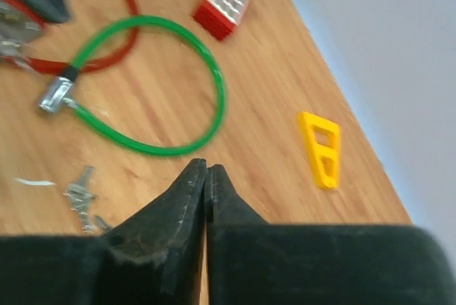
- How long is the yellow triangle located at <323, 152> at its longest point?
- 12cm
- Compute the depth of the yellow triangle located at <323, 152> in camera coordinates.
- 64cm
